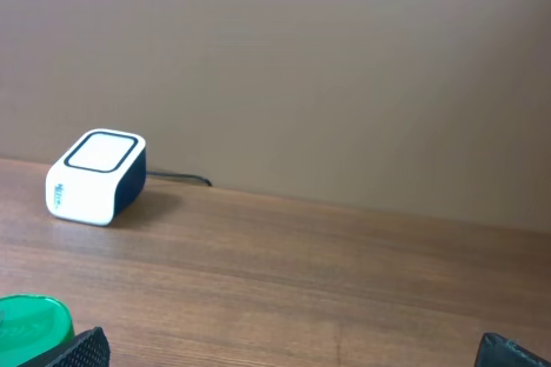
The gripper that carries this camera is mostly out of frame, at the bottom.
Q: If I wanted my jaws lined up with the green-lidded jar, how far would I slide sideways in millimeters? A rough figure will do.
A: 158 left
